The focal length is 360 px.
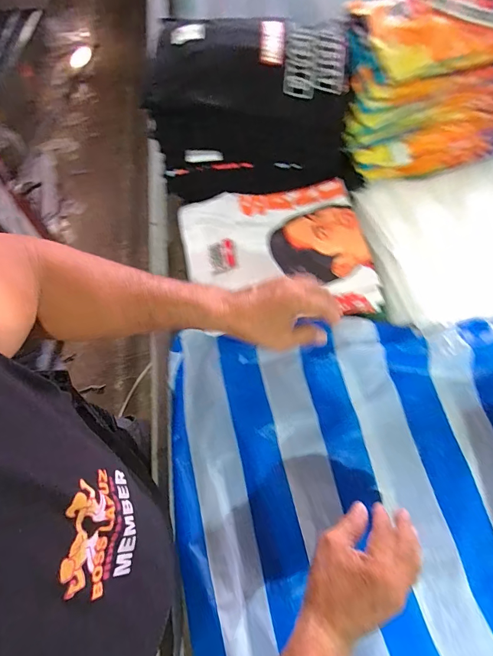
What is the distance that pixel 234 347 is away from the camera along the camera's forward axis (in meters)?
0.538

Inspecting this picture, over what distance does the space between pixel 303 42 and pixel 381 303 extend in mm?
388

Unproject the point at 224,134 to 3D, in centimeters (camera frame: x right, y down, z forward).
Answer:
(-3.3, -28.4, 54.4)

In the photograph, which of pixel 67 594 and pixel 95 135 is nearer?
pixel 67 594

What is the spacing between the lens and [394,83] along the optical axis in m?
0.543

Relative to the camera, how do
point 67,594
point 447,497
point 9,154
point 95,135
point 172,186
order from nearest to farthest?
1. point 67,594
2. point 447,497
3. point 172,186
4. point 9,154
5. point 95,135

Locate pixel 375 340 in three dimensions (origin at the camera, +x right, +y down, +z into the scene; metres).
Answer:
(0.180, 0.019, 0.512)

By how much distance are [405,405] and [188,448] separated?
31.4 centimetres

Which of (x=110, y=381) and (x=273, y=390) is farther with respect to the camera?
(x=110, y=381)

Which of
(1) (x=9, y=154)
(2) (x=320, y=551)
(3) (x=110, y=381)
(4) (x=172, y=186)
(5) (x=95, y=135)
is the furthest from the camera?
(5) (x=95, y=135)

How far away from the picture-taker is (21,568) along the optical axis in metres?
0.178

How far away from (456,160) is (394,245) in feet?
0.633

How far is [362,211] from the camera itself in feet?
1.993

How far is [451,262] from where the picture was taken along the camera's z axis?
24.95 inches

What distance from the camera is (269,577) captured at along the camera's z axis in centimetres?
43.3

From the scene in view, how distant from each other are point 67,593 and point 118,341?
1.338 m

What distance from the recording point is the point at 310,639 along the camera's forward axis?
31.6 cm

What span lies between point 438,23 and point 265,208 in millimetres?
343

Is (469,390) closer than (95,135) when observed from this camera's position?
Yes

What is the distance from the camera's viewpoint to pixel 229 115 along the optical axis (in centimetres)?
52.2

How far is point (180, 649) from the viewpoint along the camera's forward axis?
1.350 ft

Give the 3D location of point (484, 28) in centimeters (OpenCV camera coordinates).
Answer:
(33.3, -42.0, 53.3)

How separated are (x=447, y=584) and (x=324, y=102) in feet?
2.144
